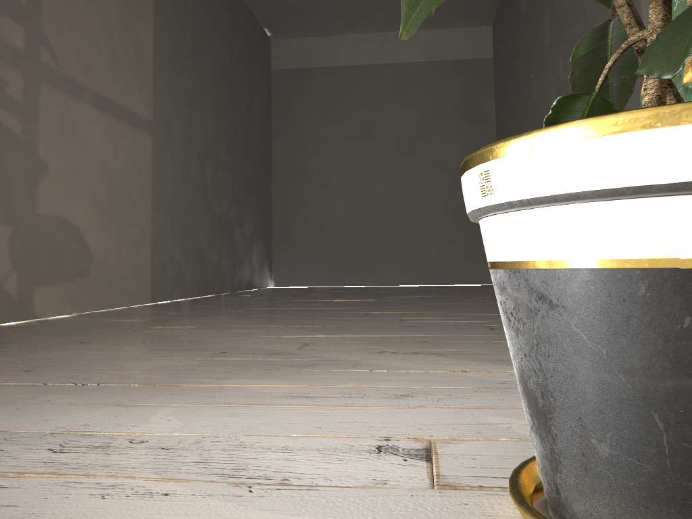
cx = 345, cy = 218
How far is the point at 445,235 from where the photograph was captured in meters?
6.85

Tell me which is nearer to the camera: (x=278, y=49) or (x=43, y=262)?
(x=43, y=262)

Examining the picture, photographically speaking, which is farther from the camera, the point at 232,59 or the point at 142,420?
the point at 232,59

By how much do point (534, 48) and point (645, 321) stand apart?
465cm

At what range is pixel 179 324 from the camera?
2.31 m

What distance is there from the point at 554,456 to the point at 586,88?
0.45 metres

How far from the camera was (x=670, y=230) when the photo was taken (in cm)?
34

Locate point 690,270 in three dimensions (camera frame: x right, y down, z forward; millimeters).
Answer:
(194, 29, 337)

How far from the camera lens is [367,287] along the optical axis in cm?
635

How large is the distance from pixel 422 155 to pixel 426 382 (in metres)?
6.01

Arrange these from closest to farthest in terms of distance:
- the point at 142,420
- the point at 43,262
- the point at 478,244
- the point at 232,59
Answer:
the point at 142,420, the point at 43,262, the point at 232,59, the point at 478,244

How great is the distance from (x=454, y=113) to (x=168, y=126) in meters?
3.79

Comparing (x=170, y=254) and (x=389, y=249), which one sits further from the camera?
(x=389, y=249)

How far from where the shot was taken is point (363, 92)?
23.3ft

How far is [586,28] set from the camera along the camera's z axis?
3224 mm

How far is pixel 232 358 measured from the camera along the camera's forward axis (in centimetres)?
140

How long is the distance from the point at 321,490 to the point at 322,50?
7.02 meters

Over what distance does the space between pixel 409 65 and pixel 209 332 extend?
18.5 feet

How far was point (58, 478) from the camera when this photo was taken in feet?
1.99

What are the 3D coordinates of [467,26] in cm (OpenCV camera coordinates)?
(142, -224, 696)

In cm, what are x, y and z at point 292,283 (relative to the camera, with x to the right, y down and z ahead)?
(-63, 76, 701)

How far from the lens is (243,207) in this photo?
5929 mm

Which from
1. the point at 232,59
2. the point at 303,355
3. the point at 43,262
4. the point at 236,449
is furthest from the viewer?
the point at 232,59
